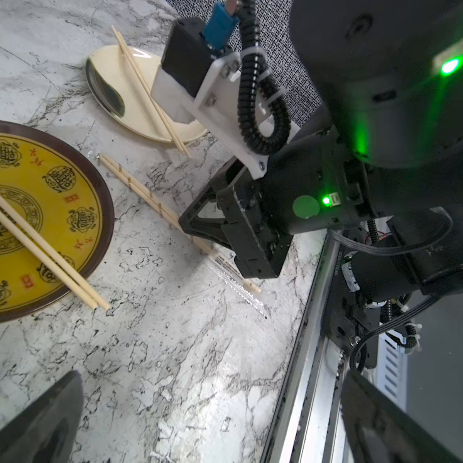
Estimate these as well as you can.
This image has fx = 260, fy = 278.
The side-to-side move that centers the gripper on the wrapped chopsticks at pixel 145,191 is 5.9 cm to the left.
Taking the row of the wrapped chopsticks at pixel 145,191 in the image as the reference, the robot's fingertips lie below it.
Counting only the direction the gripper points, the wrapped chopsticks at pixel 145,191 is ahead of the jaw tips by 17.8 cm.
